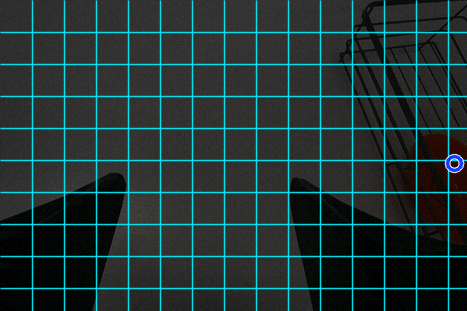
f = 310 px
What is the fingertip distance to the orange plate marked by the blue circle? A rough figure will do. 0.36 metres.
